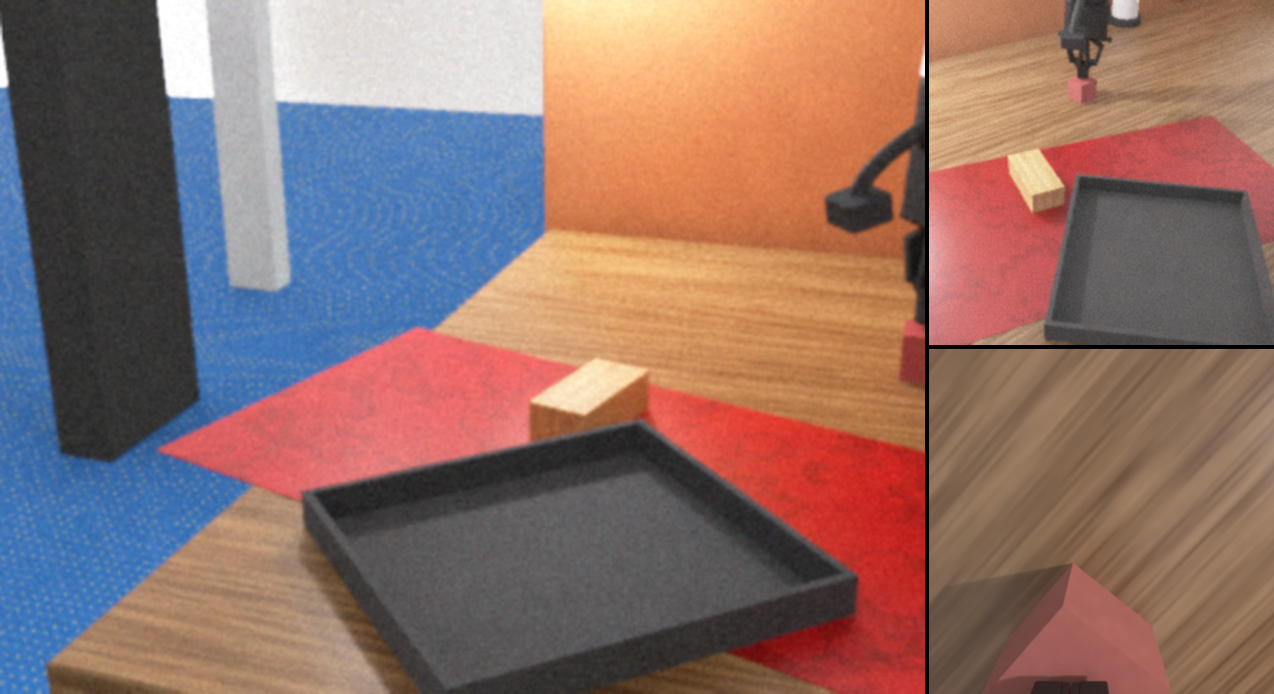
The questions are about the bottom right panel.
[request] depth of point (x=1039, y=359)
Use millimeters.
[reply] 127 millimeters
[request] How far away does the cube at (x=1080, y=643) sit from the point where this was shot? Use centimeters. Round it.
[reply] 10 centimeters
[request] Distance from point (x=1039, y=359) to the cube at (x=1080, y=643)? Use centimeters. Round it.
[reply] 9 centimeters
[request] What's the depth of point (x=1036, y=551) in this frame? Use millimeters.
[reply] 139 millimeters
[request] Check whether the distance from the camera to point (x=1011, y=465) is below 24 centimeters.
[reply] Yes
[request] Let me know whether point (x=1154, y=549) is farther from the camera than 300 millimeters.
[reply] No
